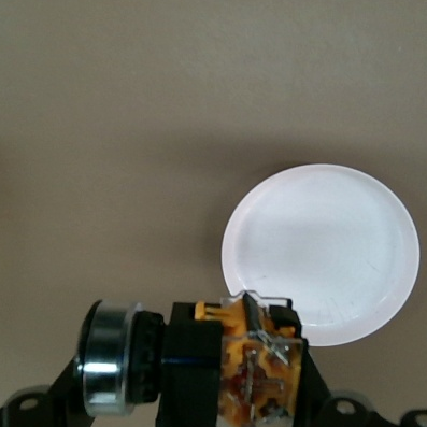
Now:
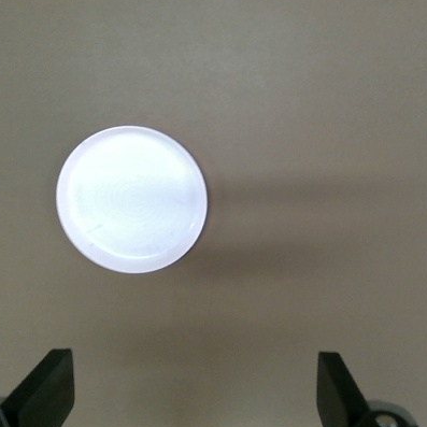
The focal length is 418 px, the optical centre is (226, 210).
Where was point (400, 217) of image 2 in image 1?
out of view
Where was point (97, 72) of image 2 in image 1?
[304, 85]
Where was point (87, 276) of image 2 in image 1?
hidden
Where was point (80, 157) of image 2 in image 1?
[259, 191]
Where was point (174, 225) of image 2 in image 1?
[359, 293]
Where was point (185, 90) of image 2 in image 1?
[417, 127]
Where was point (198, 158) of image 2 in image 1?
[411, 217]
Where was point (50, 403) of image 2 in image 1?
on the gripper
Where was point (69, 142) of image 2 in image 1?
[247, 168]
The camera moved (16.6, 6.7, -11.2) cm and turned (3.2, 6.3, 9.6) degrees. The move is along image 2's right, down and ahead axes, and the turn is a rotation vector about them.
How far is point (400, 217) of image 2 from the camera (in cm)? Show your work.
Same point in image 1: out of view, so can't triangulate
Estimated depth ≈ 53.3 cm
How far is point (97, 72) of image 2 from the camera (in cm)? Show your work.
Same point in image 1: (304, 85)
Lens distortion: small
Without the rotation = (304, 85) rotated by (-3.2, -6.3, -9.6) degrees = (237, 104)
Parallax in x = 237 - 97 = 140 px
Pixels from centre = 237 - 226 = 11 px
Depth = (focal length · move right - pixels from centre · move ahead) / parallax = (418 · 16.6 - 11 · (-11.2)) / 140 = (6938.8 - (-123.2)) / 140 = 7062 / 140 = 50.4 cm
